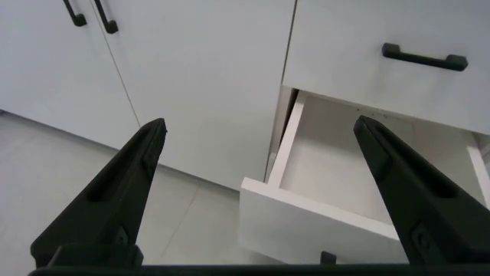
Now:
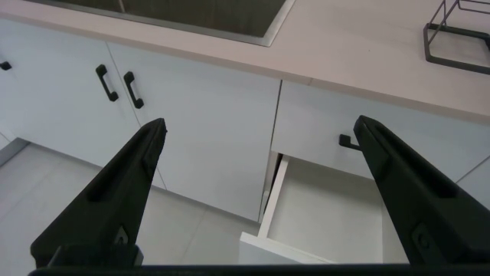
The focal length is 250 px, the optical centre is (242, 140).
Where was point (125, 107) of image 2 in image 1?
[95, 36]
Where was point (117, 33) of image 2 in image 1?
out of view
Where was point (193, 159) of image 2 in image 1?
[182, 112]
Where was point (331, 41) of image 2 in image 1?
out of view
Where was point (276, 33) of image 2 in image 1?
out of view
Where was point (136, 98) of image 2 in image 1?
[108, 20]
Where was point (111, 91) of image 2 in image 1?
[76, 13]
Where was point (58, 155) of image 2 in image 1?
[32, 126]
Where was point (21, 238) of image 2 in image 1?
out of view
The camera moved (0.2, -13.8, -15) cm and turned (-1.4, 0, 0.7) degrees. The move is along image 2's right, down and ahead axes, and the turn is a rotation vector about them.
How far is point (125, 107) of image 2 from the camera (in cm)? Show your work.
Match in image 1: (95, 36)
Lens distortion: small
Corrected for the turn = (95, 36) rotated by (1.4, 0, -0.7) degrees = (92, 31)
Parallax in y = 31 - 107 = -76 px
Pixels from centre = 31 - 140 = -109 px
Depth = (focal length * move down - pixels from centre * move ahead) / parallax = (250 * (-13.8) - (-109) * (-15)) / (-76) = (-3450 - 1635) / (-76) = -5085 / (-76) = 66.9 cm
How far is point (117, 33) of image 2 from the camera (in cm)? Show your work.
Match in image 1: out of view, so can't triangulate
Depth by eye ~ 49.9 cm
